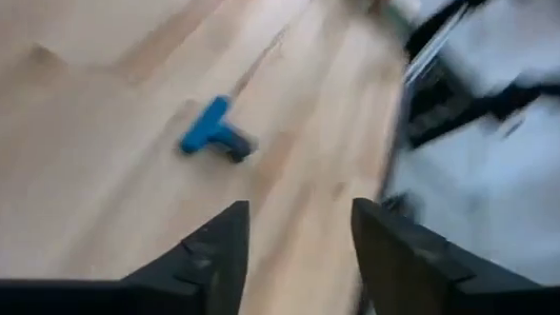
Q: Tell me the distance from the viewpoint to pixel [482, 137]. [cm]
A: 250.5 centimeters
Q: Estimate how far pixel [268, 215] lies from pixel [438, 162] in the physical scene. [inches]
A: 76.0 inches
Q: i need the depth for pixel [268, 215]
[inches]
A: 14.4 inches
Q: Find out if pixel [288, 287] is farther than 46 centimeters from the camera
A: nope
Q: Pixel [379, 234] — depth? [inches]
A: 3.3 inches
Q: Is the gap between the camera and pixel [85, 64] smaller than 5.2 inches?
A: nope
